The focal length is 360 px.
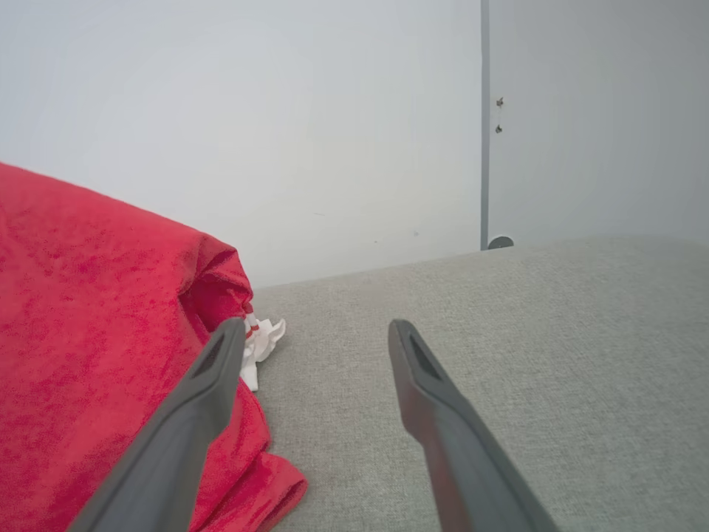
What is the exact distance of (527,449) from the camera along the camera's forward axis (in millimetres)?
191

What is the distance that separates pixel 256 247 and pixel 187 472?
0.565 meters

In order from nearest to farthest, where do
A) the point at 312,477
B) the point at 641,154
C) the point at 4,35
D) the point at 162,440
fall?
the point at 162,440 → the point at 312,477 → the point at 4,35 → the point at 641,154

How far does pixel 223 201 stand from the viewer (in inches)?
22.67

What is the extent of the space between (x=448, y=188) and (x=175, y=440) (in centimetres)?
57.7

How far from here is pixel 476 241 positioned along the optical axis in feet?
2.066

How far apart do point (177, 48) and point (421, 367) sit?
0.581 m

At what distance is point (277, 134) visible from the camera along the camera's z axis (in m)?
0.546

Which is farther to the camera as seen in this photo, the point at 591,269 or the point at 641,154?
the point at 641,154

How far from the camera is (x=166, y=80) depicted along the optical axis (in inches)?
20.01

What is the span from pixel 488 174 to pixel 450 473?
62.3cm

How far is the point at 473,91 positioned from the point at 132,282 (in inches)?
20.72

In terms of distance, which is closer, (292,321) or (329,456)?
(329,456)

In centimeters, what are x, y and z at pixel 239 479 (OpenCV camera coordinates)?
(-6.0, 11.3, 17.9)

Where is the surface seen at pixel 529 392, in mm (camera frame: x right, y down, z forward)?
(104, 76, 224)

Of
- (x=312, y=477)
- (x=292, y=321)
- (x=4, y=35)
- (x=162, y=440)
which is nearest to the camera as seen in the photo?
(x=162, y=440)

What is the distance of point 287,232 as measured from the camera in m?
0.602

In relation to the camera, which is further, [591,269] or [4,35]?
[4,35]

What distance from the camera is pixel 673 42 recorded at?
56.8 centimetres

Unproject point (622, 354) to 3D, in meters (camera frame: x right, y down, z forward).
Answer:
(0.171, 0.057, 0.244)

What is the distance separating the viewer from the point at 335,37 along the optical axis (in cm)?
50.9

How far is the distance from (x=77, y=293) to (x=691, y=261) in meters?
0.468

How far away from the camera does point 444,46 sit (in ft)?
1.716
